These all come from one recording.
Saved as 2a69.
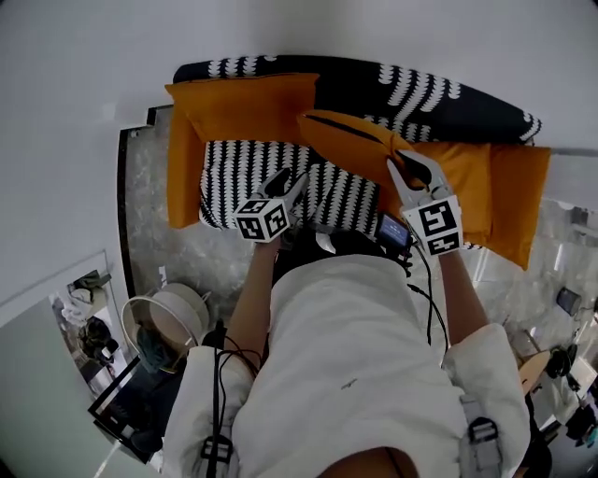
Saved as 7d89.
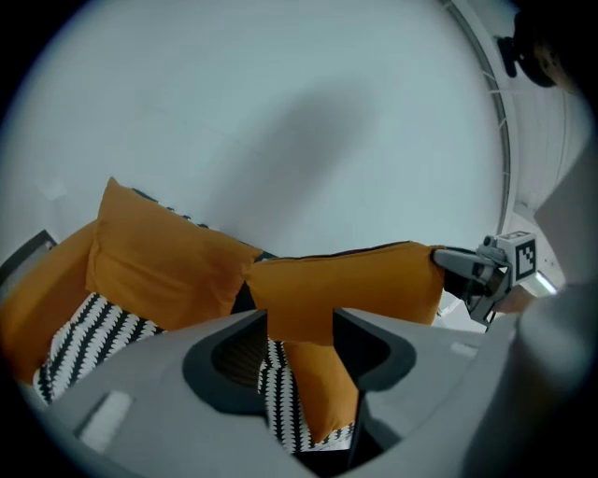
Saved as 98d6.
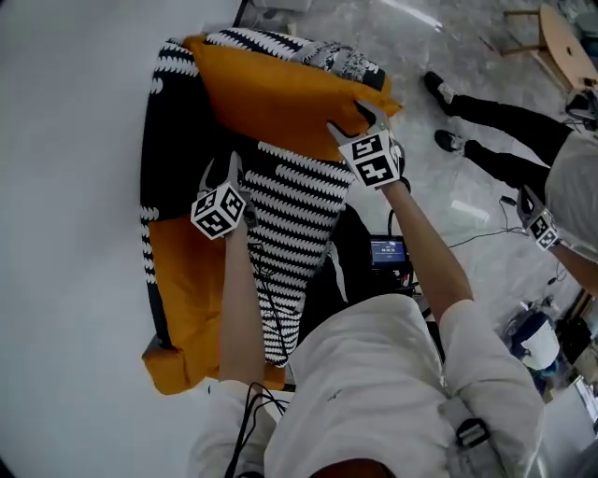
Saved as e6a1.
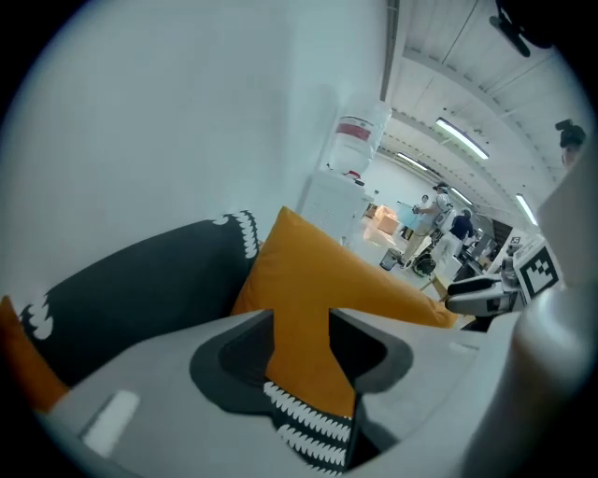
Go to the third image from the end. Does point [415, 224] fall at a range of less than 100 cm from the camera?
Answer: Yes
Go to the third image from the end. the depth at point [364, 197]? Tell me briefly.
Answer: Looking through the camera, point [364, 197] is about 49.8 cm away.
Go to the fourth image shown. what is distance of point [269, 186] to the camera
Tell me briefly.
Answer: In camera coordinates, point [269, 186] has a depth of 43.4 cm.
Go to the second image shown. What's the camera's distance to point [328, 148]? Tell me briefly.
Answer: The camera's distance to point [328, 148] comes out to 39.4 cm.
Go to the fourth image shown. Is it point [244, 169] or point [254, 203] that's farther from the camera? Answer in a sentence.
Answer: Of point [244, 169] and point [254, 203], the more remote from the camera is point [254, 203].
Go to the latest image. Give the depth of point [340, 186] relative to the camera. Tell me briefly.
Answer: The z-distance from the camera to point [340, 186] is 69.6 cm.
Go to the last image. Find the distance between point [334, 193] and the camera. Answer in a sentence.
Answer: Seen from the camera, point [334, 193] lies at a depth of 71.6 cm.
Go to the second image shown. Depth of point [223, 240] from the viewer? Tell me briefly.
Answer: The camera's distance to point [223, 240] comes out to 34.1 cm.
